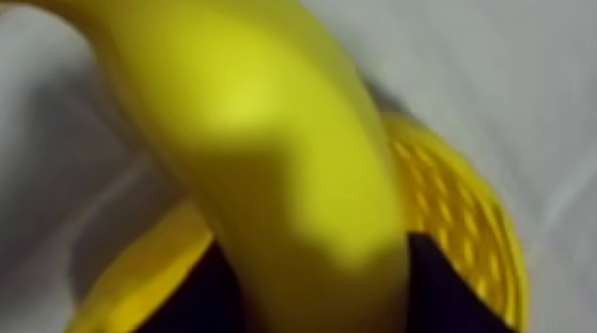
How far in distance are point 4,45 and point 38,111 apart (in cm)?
3.8

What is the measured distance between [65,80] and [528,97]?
27.7 centimetres

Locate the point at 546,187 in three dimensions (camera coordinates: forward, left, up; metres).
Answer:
(0.421, -0.166, -0.016)

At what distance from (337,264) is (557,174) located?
357 mm

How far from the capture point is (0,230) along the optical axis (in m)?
0.329

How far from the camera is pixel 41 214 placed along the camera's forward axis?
33.3 cm

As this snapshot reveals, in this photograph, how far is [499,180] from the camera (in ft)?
1.337

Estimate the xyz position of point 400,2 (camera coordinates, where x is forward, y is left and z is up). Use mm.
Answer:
(362, -57, 92)

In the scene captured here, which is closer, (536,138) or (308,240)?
(308,240)

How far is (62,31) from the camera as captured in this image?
31.5 cm

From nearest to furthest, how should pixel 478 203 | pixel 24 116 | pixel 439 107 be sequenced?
1. pixel 478 203
2. pixel 24 116
3. pixel 439 107

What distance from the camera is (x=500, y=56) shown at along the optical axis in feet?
1.274

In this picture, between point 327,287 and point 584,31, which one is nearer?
point 327,287

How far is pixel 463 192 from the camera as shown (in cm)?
29.1

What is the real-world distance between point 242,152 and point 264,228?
0.043 feet

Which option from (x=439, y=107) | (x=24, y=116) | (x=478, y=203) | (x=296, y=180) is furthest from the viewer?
(x=439, y=107)

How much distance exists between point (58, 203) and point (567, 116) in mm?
319

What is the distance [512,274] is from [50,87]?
249mm

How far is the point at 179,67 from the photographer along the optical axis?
9.6cm

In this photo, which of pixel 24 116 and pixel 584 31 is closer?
pixel 24 116

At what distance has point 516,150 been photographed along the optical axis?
0.406m

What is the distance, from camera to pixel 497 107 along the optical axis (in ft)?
1.297

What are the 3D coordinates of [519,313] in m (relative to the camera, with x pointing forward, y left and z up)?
(0.313, -0.109, -0.075)
